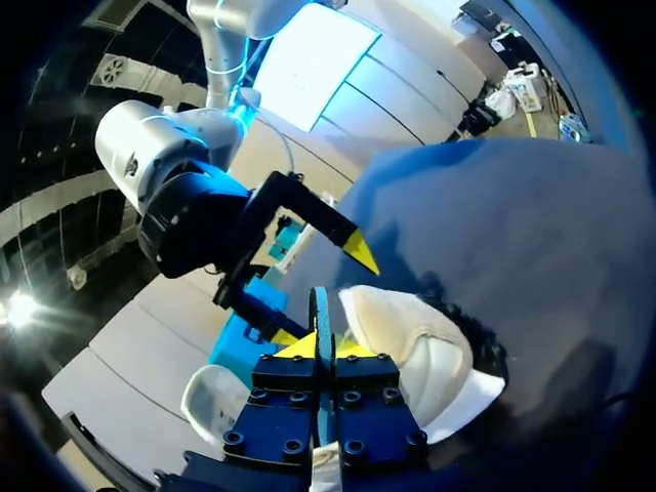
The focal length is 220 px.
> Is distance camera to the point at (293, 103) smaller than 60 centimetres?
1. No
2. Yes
1. No
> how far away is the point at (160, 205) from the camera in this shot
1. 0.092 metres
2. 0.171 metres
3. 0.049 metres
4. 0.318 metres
1. 0.092 metres
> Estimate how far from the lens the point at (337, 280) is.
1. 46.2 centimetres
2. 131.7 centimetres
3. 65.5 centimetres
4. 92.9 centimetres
1. 46.2 centimetres
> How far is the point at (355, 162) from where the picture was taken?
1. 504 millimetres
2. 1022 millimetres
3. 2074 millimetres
3. 2074 millimetres
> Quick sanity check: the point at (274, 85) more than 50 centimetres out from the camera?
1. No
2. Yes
2. Yes
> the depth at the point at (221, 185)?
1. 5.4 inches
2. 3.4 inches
1. 5.4 inches
